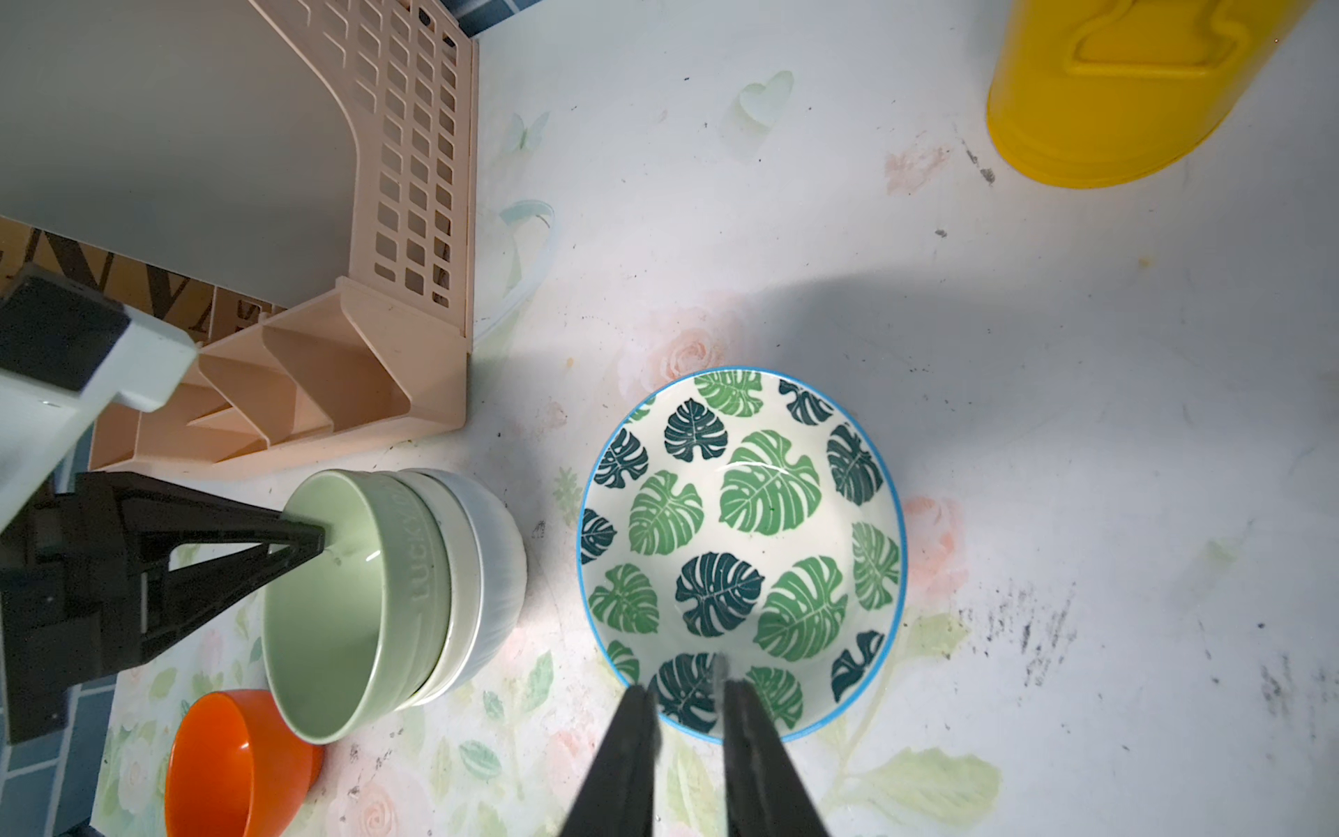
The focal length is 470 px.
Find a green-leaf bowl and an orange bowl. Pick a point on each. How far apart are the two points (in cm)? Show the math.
Green-leaf bowl: at (741, 538), depth ≈ 22.1 cm
Orange bowl: at (262, 768), depth ≈ 30.4 cm
Offset in the image plane ≈ 33.9 cm
Depth offset = 30.4 - 22.1 = 8.3 cm
Distance = √(offset in the image plane² + depth offset²) = √(33.9² + 8.3²) = 34.9 cm
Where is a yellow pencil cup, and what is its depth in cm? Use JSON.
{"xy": [1123, 79], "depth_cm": 16.7}
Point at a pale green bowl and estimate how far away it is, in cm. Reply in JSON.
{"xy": [360, 608], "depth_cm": 26.7}
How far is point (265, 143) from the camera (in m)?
0.286
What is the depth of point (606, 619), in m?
0.187
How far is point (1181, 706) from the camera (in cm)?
17.9
